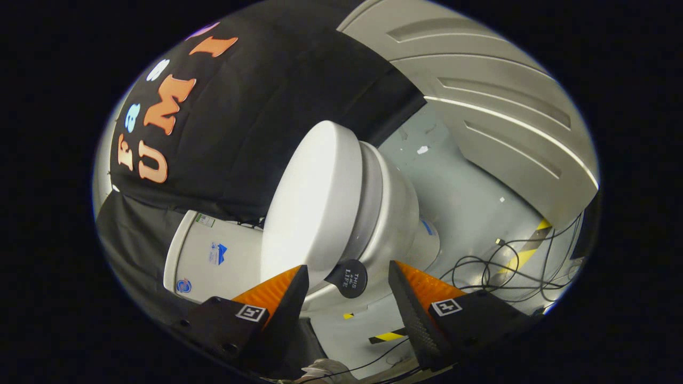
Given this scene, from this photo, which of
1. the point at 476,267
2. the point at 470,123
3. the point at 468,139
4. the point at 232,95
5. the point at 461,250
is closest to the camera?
the point at 470,123

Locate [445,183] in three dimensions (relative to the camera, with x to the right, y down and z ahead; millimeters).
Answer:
(356, -64, 558)

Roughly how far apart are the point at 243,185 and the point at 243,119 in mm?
545

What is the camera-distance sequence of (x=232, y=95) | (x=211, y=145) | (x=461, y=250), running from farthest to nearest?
1. (x=211, y=145)
2. (x=232, y=95)
3. (x=461, y=250)

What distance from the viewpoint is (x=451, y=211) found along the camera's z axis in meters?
0.501

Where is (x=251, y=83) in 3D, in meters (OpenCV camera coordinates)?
(-0.451, -0.632, 0.553)

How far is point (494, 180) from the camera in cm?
41.0

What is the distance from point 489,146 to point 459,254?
1.190 ft

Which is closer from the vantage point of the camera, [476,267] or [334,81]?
[476,267]

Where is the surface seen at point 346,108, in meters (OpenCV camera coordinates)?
(-0.002, -0.552, 0.805)

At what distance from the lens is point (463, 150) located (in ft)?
1.319

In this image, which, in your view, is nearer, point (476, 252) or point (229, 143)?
point (476, 252)

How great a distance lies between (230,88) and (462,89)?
0.924 metres

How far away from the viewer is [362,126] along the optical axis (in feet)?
3.009

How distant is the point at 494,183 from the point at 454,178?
0.158 meters

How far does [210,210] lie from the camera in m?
0.984

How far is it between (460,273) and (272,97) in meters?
1.104

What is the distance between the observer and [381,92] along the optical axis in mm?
754

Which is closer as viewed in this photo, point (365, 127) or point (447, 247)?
point (447, 247)

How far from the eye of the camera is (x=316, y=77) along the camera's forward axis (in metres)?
0.631

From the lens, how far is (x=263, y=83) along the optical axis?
57.7cm

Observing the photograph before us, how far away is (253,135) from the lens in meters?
0.786

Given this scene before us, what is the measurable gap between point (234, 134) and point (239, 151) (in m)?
0.123
